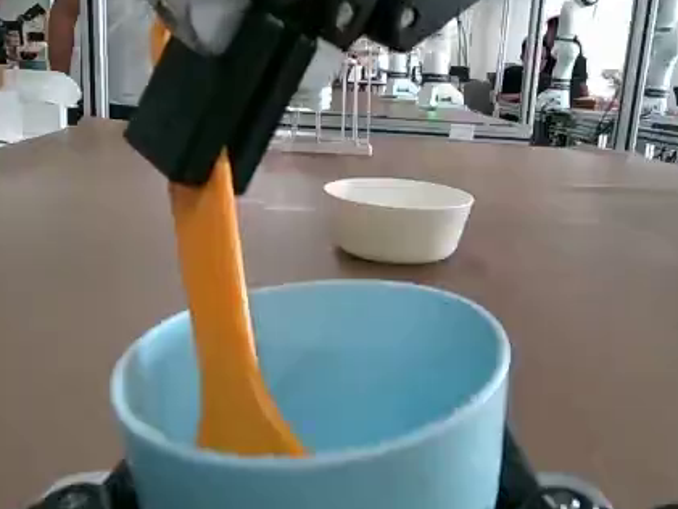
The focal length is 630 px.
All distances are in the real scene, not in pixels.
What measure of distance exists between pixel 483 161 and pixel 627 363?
76.4 centimetres

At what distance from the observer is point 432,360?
14.2cm

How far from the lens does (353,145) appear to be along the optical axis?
1.077 m

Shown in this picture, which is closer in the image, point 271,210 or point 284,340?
point 284,340

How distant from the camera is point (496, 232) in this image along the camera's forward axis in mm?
574

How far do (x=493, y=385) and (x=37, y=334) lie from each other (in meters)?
0.287

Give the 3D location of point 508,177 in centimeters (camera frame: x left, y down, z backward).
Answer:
(-24.9, -11.3, -90.5)

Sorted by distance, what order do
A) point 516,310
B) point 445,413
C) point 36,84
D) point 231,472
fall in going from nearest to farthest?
point 231,472
point 445,413
point 516,310
point 36,84

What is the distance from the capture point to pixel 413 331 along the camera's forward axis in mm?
145

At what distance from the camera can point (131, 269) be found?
424 mm

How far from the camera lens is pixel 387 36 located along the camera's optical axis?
0.481 feet

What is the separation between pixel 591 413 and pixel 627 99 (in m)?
1.476

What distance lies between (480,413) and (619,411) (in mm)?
211

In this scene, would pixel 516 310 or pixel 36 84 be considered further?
pixel 36 84

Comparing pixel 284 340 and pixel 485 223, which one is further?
pixel 485 223

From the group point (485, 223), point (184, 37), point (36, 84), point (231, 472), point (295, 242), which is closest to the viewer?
point (231, 472)

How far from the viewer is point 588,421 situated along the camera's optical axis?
0.871 feet

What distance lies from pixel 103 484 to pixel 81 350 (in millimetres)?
214

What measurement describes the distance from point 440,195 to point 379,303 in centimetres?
37.6

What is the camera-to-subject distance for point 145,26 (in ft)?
4.909

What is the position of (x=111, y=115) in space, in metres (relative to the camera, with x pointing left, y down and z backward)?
(0.547, -0.338, -1.518)

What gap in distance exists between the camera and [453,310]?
0.137 meters

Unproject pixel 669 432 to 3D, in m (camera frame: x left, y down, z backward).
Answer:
(-0.139, 0.075, -0.258)
